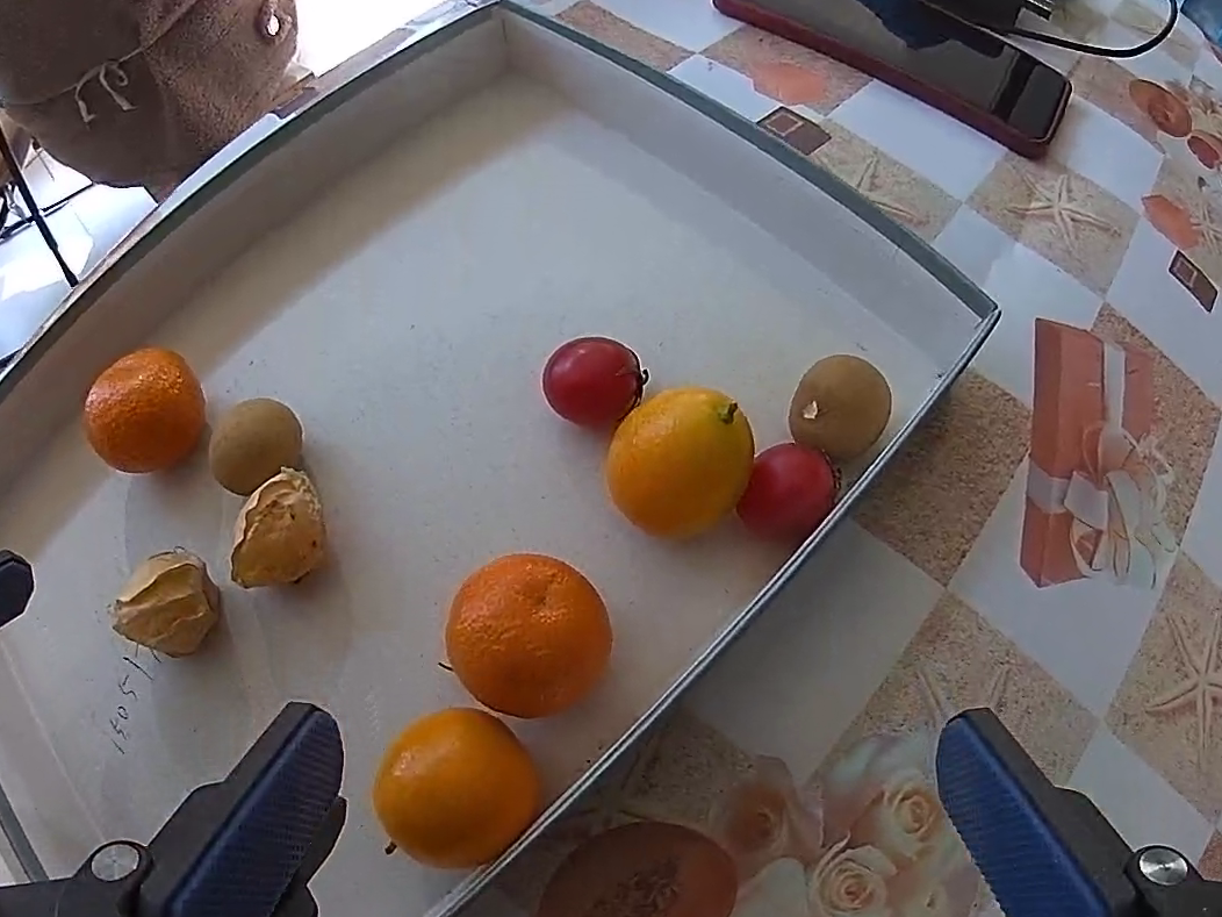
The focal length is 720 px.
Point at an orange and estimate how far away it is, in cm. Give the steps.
Position in the image: (526, 624)
Edges: (481, 568), (575, 703)
Apparent size = √((575 − 481)² + (703 − 568)²) = 165 px
Physical size ≈ 3.5 cm
Distance = focal length × physical size ÷ apparent size = 720 × 3.5 ÷ 165 = 15.3 cm
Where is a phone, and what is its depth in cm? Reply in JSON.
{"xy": [895, 37], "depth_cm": 24.9}
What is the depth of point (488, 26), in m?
0.22
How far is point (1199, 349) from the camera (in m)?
0.20
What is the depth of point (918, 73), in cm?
24.0
